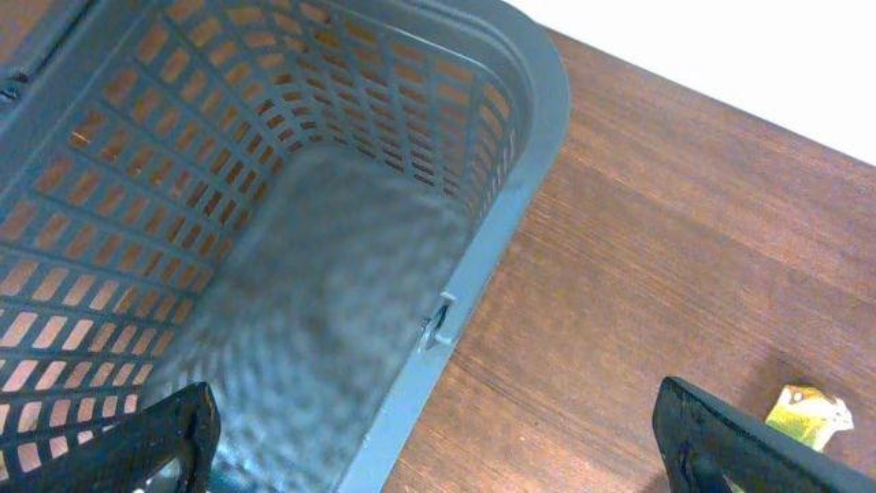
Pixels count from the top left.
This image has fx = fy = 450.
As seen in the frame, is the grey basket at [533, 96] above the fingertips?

Yes.

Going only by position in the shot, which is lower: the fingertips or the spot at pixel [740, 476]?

In the shot, the spot at pixel [740, 476] appears lower than the fingertips.

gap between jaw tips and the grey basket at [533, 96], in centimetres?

Estimated at 17.1 centimetres.

